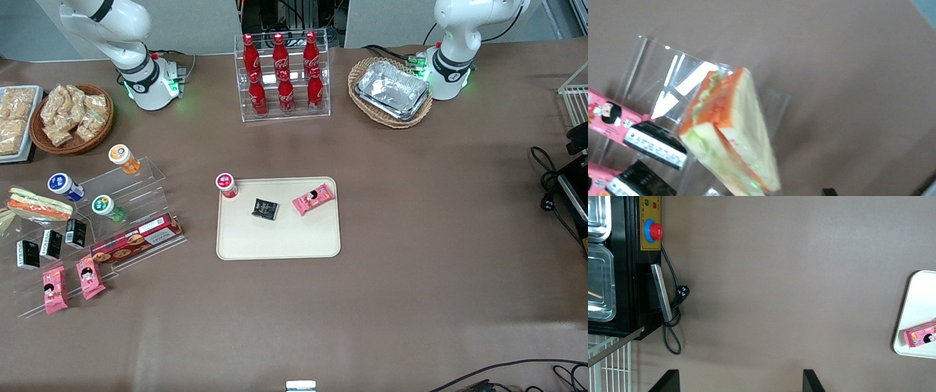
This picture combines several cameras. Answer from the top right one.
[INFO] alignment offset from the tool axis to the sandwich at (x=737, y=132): Left 0 inches, up 1 inch.
